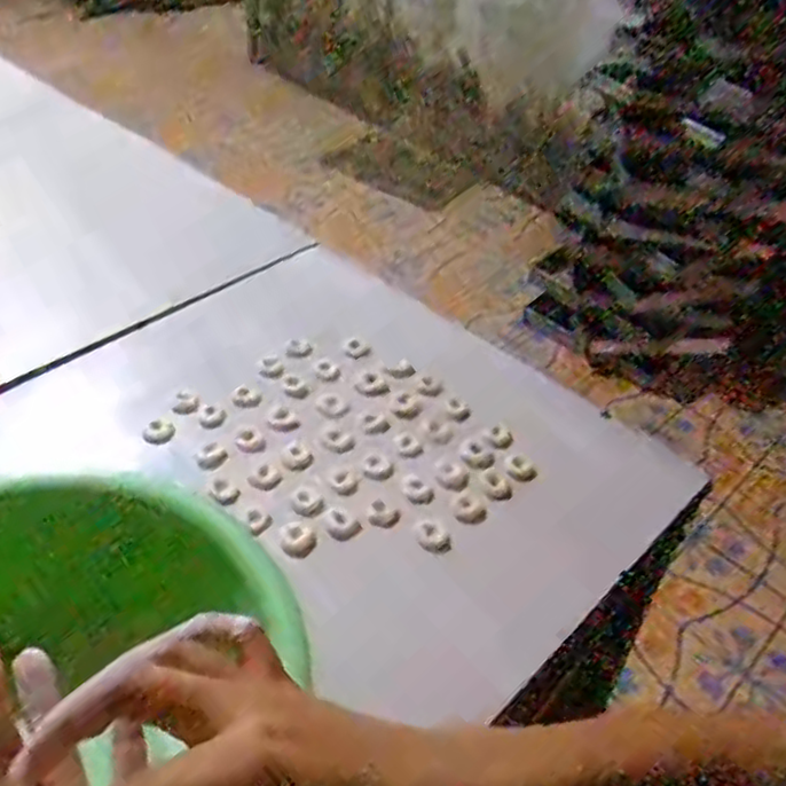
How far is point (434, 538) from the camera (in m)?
0.587
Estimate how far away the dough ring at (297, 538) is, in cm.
58.3
